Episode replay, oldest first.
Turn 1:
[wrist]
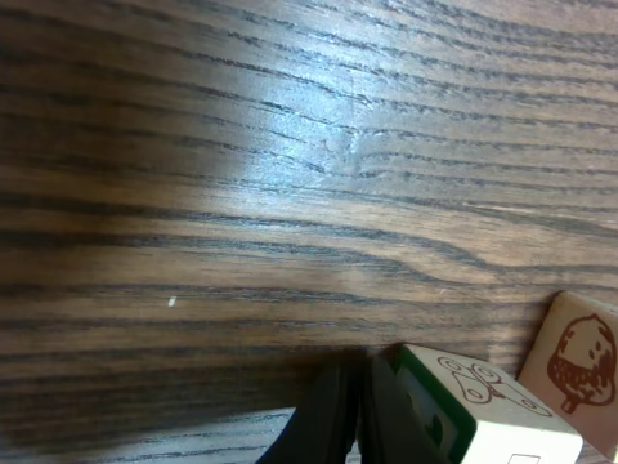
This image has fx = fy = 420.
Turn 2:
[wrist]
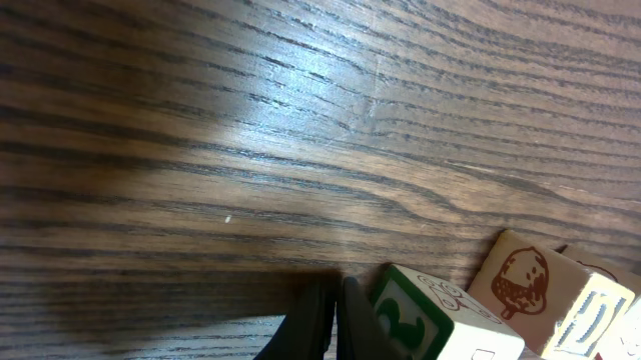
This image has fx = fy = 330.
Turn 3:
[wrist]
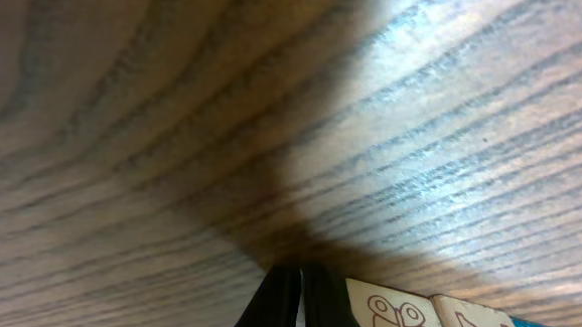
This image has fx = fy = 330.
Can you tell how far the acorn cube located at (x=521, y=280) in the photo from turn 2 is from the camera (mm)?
106 millimeters
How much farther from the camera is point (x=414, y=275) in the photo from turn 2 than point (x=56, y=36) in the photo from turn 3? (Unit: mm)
37 millimeters
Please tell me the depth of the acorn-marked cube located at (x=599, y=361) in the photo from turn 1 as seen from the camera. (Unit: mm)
93 millimeters
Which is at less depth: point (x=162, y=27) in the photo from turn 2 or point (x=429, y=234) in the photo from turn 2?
Point (x=162, y=27) in the photo from turn 2
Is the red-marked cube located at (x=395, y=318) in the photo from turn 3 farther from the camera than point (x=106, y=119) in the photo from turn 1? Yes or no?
Yes
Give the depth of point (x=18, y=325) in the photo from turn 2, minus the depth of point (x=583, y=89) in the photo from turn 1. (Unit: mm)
-23 millimeters
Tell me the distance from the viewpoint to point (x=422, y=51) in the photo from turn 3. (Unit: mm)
65 millimeters
